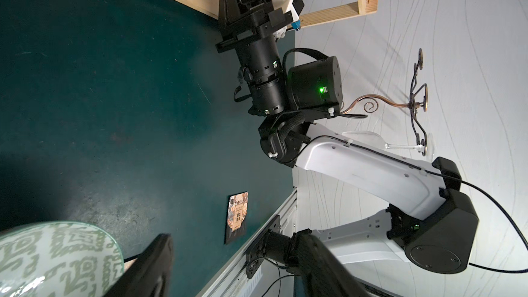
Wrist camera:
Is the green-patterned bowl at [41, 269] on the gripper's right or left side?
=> Left.
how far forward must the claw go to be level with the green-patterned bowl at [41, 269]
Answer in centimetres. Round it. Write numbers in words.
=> Three centimetres.
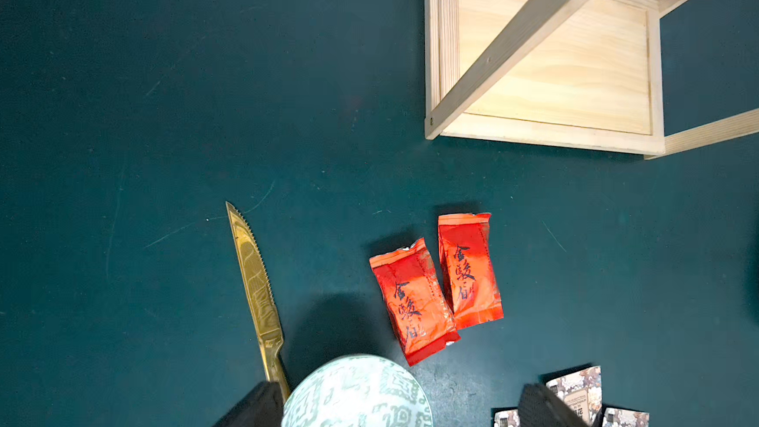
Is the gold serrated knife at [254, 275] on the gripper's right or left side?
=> Left.
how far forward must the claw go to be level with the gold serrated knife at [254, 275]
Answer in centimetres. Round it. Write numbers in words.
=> Fourteen centimetres.
